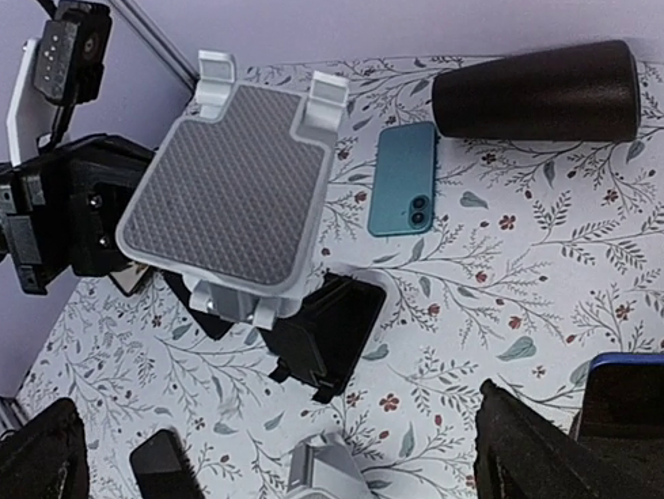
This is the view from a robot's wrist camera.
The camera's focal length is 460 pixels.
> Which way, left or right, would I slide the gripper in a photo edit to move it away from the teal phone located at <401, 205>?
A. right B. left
B
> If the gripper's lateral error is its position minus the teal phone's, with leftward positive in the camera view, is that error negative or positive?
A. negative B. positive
B
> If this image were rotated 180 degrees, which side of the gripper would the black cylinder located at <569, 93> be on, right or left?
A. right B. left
B
